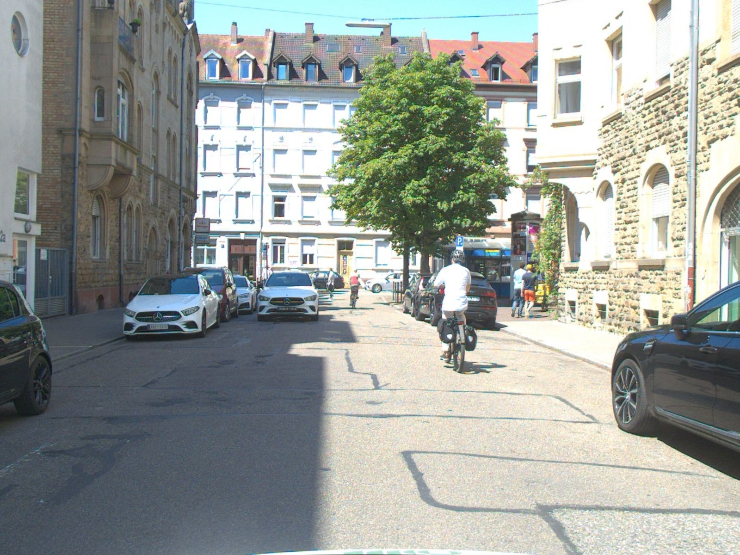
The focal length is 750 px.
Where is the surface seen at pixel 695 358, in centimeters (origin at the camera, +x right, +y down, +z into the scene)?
(279, 67, 644)

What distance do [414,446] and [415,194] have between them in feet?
82.3

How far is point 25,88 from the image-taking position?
18.3m

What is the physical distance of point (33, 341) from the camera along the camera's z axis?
783 centimetres

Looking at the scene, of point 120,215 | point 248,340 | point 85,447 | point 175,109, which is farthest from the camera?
point 175,109

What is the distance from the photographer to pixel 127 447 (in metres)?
6.44

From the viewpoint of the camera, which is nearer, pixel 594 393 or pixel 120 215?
pixel 594 393

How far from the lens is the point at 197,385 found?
9.91 meters

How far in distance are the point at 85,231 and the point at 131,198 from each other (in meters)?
5.57

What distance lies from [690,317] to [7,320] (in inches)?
261

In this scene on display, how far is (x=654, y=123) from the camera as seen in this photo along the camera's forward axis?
17184 millimetres

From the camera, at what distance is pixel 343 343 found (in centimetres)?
1527

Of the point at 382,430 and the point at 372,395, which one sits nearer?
the point at 382,430

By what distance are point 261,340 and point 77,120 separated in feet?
36.0

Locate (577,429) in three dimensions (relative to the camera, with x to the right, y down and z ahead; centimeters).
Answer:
(204, 143, 739)

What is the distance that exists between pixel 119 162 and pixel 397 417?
1914 centimetres

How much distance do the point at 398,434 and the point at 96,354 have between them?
8.83m

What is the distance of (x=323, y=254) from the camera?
60419 mm

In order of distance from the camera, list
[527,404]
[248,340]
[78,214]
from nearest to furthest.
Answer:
[527,404] < [248,340] < [78,214]

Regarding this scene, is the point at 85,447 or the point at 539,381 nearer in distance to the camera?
the point at 85,447

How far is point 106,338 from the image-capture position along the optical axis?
54.2ft

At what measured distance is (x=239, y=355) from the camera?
43.0ft

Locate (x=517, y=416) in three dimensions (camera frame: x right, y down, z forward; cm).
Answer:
(157, 140, 796)
